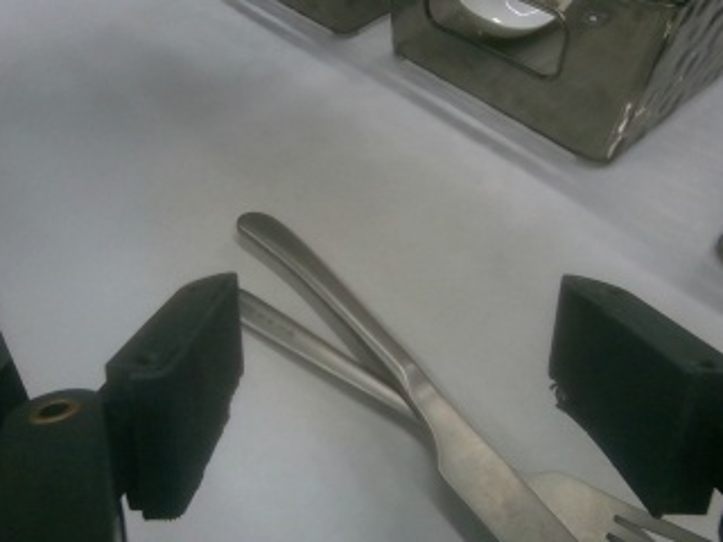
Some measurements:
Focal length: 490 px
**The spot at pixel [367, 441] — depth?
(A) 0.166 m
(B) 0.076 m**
A

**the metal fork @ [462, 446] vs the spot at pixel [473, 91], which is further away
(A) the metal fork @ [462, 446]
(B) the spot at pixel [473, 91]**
B

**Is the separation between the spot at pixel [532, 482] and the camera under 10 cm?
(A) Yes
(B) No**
B

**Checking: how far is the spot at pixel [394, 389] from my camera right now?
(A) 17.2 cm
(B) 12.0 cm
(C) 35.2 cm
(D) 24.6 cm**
A

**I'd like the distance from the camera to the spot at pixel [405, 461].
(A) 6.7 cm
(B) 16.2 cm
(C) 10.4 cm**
B

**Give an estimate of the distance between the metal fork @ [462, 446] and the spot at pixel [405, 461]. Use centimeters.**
2.0 cm

